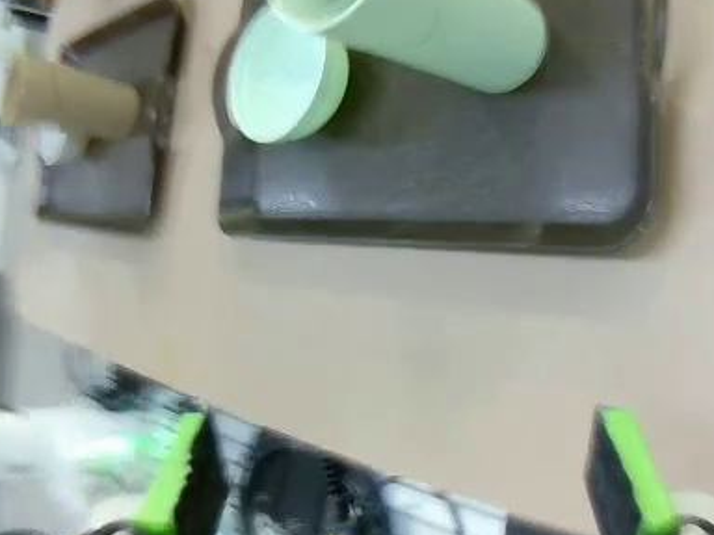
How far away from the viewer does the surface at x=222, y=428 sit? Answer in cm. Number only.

87.1

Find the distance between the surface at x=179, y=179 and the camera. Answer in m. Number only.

0.696

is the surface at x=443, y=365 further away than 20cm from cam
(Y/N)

Y

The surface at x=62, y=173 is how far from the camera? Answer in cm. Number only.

93.5

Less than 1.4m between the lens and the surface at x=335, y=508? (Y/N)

Y

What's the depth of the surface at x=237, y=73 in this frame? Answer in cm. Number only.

53.8

